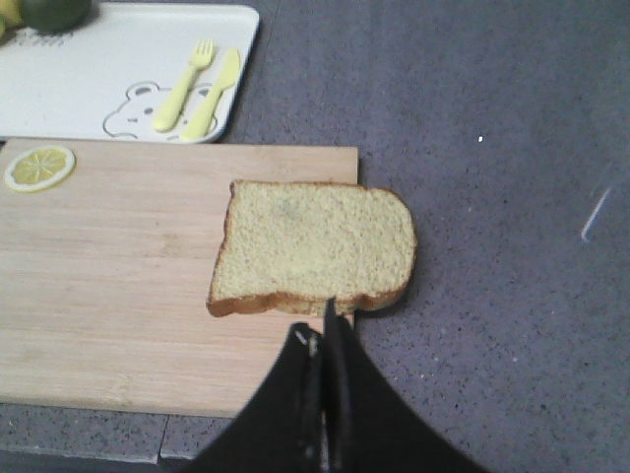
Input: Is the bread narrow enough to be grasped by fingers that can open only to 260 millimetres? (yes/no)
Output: Yes.
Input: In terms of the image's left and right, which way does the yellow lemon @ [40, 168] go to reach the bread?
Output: Right.
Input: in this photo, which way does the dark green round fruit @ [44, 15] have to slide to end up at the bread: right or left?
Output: Right.
